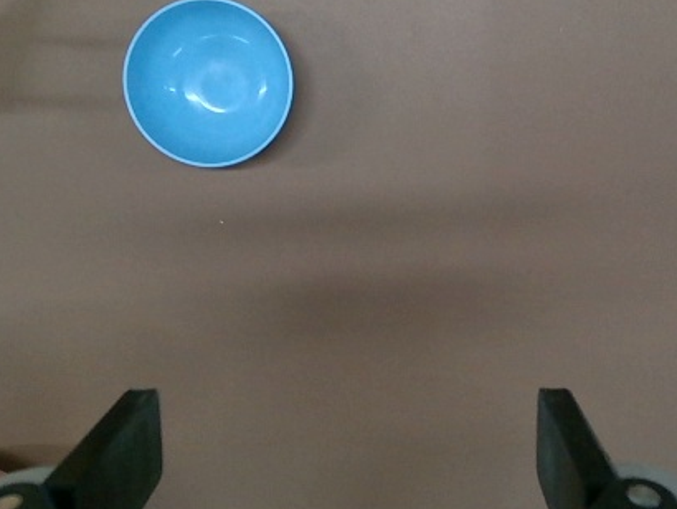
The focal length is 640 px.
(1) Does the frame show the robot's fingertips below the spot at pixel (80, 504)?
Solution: no
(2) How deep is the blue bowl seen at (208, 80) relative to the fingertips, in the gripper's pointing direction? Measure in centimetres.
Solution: 39.5 cm
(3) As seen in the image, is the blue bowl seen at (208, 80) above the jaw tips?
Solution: yes
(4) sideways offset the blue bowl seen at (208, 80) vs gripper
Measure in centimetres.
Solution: left: 14.8 cm
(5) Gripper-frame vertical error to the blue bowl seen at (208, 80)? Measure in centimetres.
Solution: up: 9.8 cm
